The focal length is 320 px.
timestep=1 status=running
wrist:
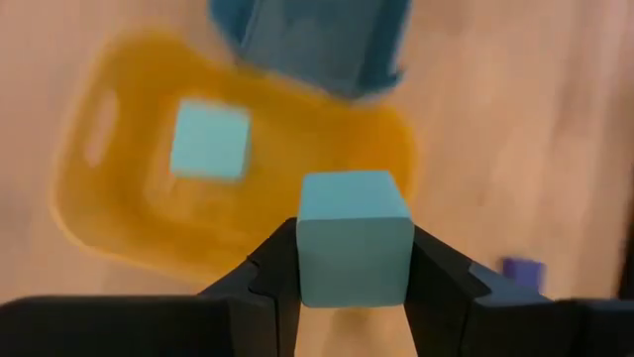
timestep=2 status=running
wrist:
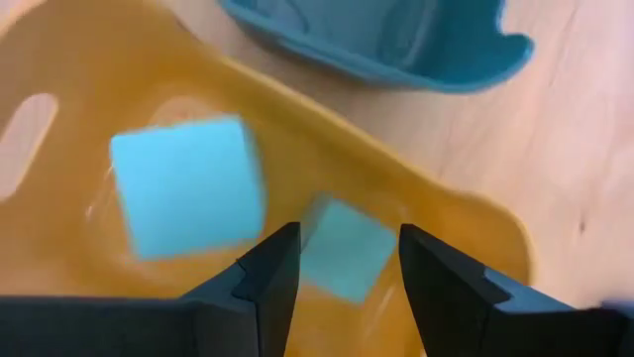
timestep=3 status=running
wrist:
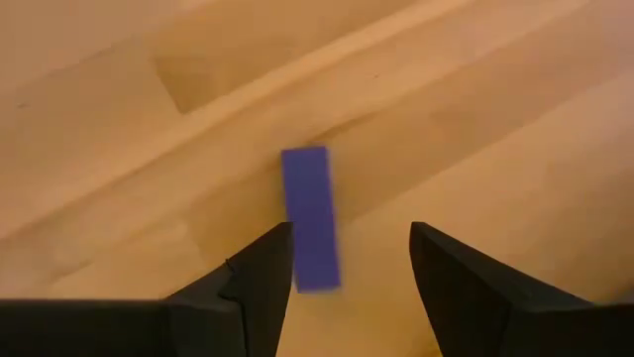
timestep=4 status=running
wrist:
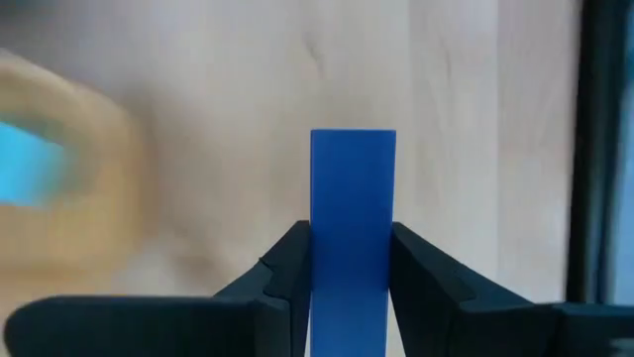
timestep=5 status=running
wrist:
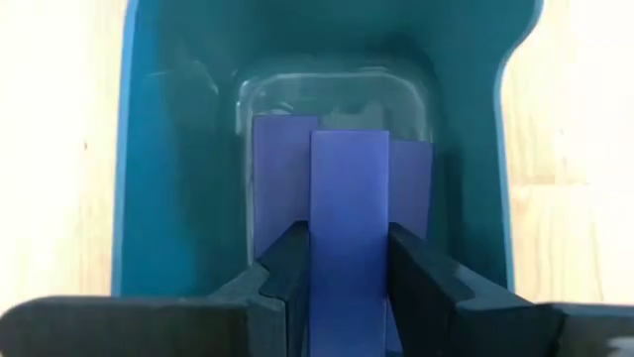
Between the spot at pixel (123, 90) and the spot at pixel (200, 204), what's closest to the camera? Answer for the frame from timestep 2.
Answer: the spot at pixel (200, 204)
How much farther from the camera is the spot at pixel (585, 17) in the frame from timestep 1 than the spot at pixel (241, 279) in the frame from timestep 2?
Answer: 22.4 cm
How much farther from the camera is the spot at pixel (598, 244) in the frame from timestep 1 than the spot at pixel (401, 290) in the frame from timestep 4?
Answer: 22.1 cm
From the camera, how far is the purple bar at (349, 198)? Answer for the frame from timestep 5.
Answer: approx. 9.2 cm
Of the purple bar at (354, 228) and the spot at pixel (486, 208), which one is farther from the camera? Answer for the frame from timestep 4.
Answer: the spot at pixel (486, 208)
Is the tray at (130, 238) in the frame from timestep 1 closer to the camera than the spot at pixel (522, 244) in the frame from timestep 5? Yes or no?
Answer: no
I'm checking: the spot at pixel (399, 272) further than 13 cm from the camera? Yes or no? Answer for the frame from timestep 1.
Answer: no
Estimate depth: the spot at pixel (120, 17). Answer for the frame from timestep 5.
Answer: approx. 14.6 cm
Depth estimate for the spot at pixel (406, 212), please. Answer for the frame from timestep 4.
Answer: approx. 20.7 cm
